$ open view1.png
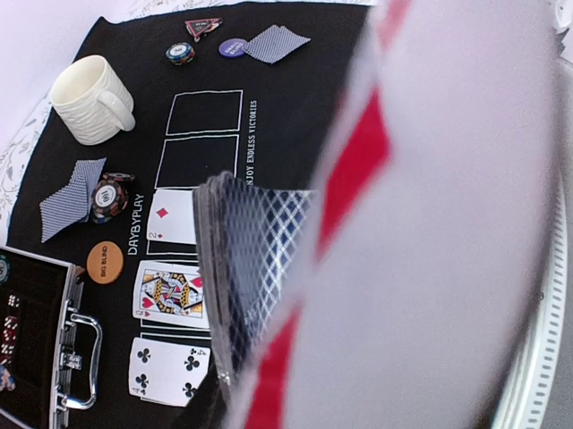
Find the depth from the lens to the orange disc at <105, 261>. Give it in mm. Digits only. 293
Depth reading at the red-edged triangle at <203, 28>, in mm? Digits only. 437
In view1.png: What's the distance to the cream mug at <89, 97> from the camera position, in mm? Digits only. 295
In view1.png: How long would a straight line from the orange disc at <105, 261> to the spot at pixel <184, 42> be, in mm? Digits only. 366
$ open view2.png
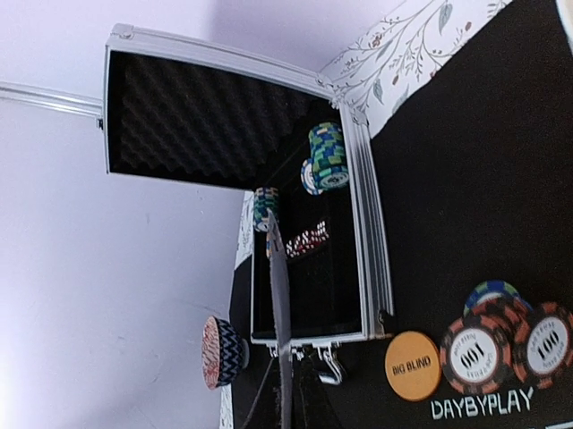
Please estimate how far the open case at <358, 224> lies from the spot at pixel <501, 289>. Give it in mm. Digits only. 111
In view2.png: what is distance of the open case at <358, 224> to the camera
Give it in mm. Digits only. 218
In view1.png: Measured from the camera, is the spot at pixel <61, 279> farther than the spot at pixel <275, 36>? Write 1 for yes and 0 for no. 0
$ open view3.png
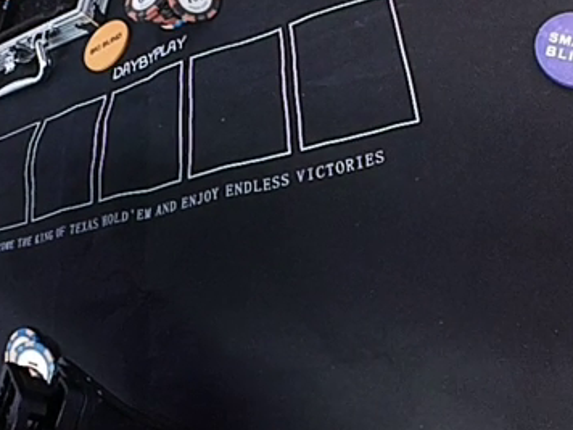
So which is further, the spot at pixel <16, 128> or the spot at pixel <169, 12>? spot at pixel <16, 128>
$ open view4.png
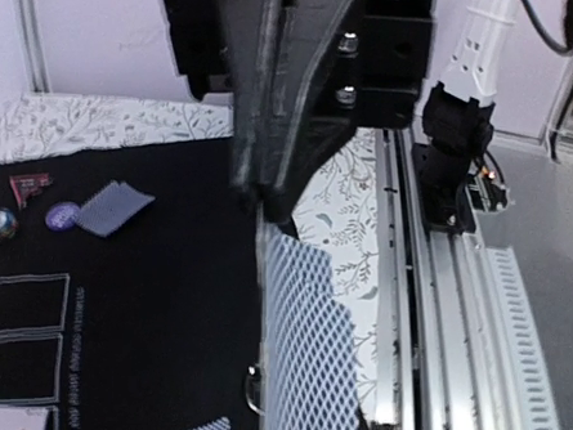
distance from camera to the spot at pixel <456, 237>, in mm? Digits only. 509
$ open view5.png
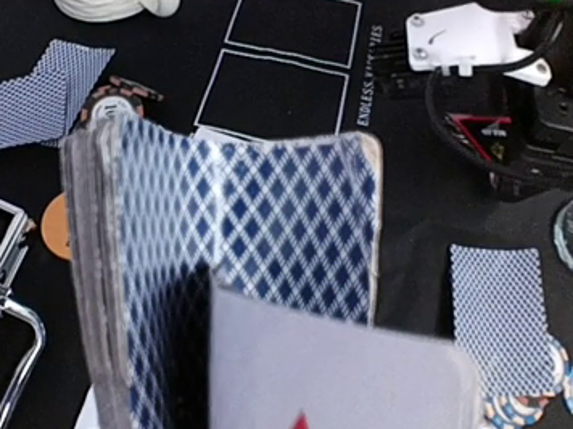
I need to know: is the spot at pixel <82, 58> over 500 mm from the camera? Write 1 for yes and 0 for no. 0
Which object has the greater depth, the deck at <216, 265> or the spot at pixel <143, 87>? spot at pixel <143, 87>
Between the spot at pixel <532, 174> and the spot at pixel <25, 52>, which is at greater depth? spot at pixel <25, 52>
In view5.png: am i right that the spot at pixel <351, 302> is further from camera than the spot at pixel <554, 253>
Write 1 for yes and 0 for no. 0
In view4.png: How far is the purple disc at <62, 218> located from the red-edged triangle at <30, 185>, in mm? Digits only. 98
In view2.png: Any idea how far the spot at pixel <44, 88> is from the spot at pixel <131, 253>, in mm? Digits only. 394
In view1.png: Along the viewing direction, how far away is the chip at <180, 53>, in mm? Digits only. 401
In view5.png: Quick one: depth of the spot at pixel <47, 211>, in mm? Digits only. 328
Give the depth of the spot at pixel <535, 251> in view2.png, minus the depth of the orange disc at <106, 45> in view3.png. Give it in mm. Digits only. -304
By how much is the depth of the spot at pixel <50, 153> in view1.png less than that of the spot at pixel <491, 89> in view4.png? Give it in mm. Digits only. 100
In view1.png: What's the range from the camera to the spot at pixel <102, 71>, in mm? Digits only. 317
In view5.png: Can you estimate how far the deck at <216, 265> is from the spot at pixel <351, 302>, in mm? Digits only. 22
